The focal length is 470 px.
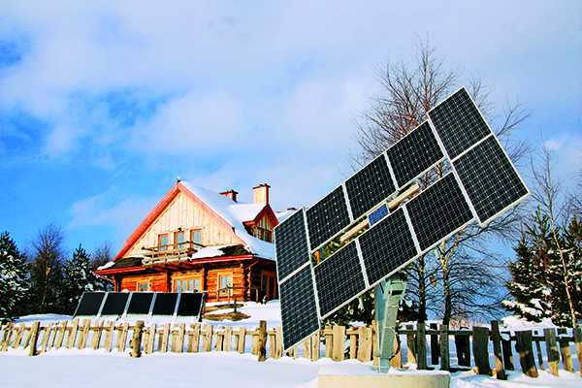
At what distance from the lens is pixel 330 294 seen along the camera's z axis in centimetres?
731

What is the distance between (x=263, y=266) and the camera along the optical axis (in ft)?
103

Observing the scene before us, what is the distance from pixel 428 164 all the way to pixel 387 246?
1.77m

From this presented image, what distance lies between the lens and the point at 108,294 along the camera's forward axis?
19.9 meters

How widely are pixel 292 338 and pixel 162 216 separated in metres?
29.1

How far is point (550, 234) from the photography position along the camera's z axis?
85.6 ft

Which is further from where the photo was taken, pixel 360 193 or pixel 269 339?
pixel 269 339

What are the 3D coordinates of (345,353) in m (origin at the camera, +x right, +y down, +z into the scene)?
(1.51, 4.41, 13.05)

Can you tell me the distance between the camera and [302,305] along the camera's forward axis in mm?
7645

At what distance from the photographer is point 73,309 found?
155ft

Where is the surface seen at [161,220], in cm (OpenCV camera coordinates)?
(-957, 197, 3491)

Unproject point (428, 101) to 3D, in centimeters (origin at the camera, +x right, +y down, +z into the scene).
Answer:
(587, -396, 2020)

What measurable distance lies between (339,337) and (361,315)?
6.21 feet

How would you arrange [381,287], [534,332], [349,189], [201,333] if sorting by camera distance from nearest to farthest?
[381,287], [349,189], [534,332], [201,333]

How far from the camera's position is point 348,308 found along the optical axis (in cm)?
1420

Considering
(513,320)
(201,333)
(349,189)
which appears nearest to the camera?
(349,189)

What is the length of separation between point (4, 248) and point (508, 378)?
116 ft

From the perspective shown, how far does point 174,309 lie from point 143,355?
167 inches

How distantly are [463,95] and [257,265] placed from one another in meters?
23.6

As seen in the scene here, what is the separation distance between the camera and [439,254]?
17297 millimetres

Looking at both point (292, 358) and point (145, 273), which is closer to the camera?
point (292, 358)

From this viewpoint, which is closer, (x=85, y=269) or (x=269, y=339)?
(x=269, y=339)

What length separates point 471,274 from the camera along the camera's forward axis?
18.5 meters
